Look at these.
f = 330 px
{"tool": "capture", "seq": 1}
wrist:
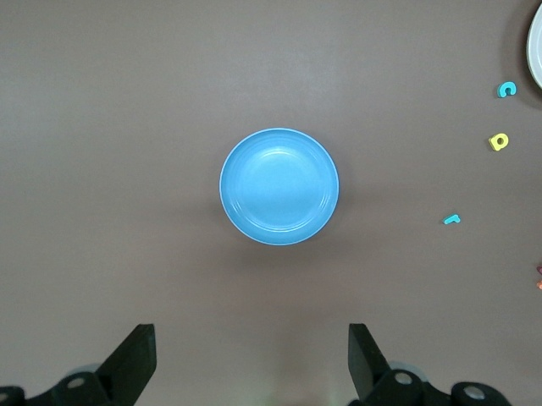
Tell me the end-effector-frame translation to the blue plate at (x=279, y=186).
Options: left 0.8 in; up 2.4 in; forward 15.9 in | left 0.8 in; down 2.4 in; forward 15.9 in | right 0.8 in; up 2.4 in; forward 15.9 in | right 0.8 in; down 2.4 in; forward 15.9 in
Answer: right 0.8 in; up 2.4 in; forward 15.9 in
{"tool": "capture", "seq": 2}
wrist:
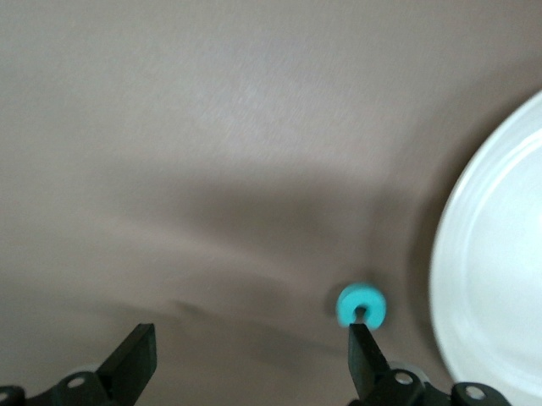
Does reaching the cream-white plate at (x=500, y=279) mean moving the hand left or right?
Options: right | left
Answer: right
